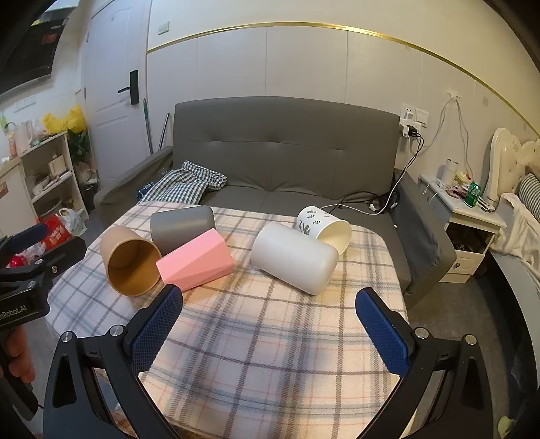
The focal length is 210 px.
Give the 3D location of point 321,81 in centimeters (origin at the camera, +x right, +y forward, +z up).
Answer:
(24.4, 79.4, 69.4)

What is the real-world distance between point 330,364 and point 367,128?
90.4 cm

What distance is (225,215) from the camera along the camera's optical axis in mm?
425

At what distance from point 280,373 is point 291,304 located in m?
0.096

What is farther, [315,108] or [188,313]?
[315,108]

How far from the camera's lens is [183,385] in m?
0.157

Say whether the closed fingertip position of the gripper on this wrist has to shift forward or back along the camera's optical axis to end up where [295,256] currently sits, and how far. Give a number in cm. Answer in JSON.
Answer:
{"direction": "forward", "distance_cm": 12.2}

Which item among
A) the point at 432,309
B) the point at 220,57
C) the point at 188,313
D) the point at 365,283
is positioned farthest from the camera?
the point at 220,57

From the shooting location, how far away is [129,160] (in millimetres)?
1282

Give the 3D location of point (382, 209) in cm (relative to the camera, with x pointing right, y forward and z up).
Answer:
(50.6, 83.8, 7.7)

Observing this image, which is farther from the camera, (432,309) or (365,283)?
(432,309)

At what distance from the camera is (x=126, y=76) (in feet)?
2.953

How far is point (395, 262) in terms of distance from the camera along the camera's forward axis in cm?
59.9

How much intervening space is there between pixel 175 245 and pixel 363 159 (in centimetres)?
84.8

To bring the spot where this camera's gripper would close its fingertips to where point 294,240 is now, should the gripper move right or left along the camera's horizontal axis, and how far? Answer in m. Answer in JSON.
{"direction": "right", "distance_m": 0.030}

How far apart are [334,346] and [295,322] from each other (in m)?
0.057

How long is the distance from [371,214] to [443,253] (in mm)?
410

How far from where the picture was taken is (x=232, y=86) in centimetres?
89.1

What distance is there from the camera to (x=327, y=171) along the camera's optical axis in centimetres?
89.6

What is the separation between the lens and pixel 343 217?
797 mm

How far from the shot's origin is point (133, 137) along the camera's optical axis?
1164 mm

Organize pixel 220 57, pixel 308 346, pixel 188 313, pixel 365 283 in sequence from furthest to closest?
1. pixel 220 57
2. pixel 365 283
3. pixel 188 313
4. pixel 308 346

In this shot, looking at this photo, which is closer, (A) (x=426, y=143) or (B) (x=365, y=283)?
(B) (x=365, y=283)

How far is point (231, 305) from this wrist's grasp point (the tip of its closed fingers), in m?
0.148

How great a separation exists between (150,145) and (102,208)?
0.539 metres

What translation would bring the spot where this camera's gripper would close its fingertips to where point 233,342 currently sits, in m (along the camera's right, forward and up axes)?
(-0.042, 0.079, -0.095)

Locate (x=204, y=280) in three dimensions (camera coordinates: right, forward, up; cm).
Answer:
(-8.7, 25.8, -7.0)
